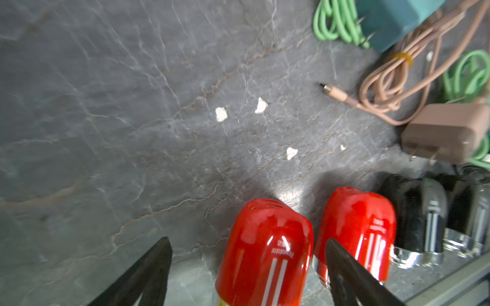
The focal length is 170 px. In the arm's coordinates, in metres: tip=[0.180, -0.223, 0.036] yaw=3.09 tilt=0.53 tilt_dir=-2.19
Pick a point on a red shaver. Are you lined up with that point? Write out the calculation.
Red shaver: at (265, 238)
Where the gripper would land: (249, 247)
Error right in the picture ≈ 0.008 m
Error up in the picture ≈ 0.005 m
Picture right, in the arm's axes = (cos(yaw), sin(yaw)) = (cos(3.09), sin(3.09)) = (-0.999, 0.052)
Picture up, in the arm's axes = (-sin(yaw), cos(yaw)) = (-0.052, -0.999)
Move = error right × picture right + error up × picture up = 0.008 × (-0.999, 0.052) + 0.005 × (-0.052, -0.999) = (-0.008, -0.005) m
Target = tip + move = (0.180, -0.223) + (-0.008, -0.005) = (0.172, -0.228) m
Distance to move = √((-0.008)² + (-0.005)²) = 0.009 m
Lined up (within 0.02 m)? 0.009 < 0.02, so yes
